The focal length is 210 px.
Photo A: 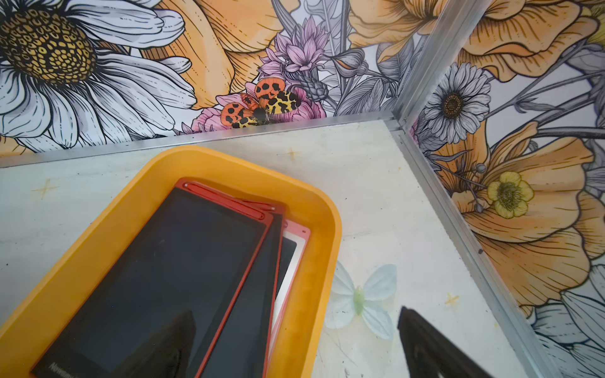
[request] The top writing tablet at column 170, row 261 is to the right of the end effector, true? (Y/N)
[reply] N
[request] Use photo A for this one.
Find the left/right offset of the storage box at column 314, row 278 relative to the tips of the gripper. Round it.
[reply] 2 centimeters to the right
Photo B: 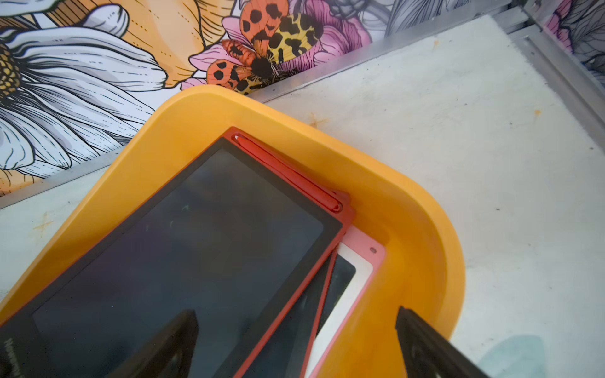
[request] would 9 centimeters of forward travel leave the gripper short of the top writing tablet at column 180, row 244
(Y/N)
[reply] N
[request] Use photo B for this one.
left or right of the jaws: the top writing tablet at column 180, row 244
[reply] left
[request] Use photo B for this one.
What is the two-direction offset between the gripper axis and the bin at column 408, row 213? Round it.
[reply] 7 centimeters to the right; 2 centimeters up
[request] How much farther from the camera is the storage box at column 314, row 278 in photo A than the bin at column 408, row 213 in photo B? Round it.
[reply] 11 centimeters
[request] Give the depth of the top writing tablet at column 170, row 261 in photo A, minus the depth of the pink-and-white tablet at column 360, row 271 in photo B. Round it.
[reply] 10 centimeters
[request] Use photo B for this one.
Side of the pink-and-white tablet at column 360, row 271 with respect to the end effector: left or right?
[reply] right
